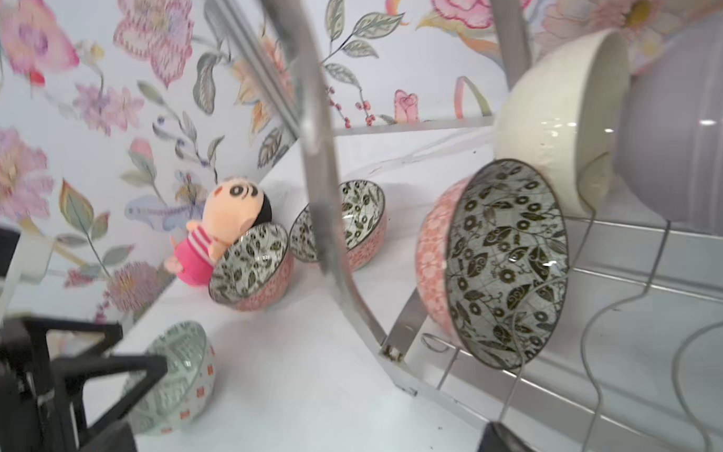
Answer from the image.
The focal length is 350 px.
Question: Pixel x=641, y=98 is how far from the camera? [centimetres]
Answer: roughly 22.8 cm

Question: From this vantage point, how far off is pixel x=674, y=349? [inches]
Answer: roughly 9.6 in

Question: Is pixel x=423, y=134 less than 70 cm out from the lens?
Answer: yes

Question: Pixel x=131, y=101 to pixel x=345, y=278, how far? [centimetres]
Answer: roughly 55.4 cm

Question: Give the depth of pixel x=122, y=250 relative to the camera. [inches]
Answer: roughly 22.1 in

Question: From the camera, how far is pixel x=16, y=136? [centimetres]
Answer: roughly 43.7 cm

